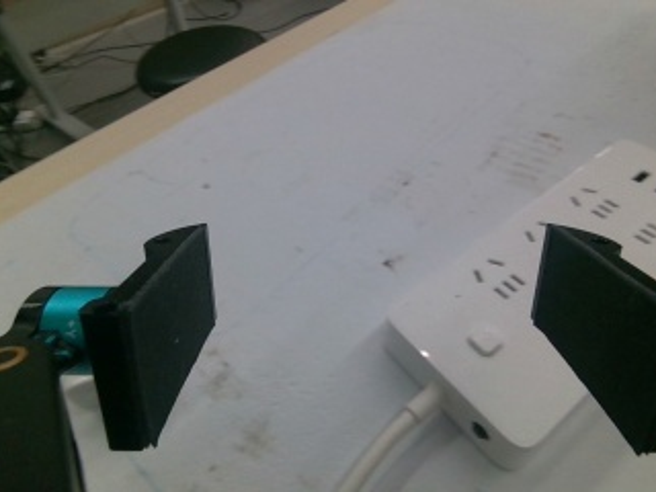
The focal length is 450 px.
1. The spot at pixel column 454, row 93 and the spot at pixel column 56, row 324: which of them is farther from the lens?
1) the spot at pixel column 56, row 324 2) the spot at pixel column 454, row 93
2
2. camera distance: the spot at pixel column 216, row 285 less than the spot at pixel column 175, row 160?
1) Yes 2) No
1
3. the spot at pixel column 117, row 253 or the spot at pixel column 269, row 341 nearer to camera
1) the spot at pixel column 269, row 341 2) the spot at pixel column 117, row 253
1
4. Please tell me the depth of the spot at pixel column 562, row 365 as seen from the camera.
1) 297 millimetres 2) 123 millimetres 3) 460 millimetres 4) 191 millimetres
4
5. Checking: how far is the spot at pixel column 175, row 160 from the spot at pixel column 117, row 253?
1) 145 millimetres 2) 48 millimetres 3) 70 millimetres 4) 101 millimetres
4
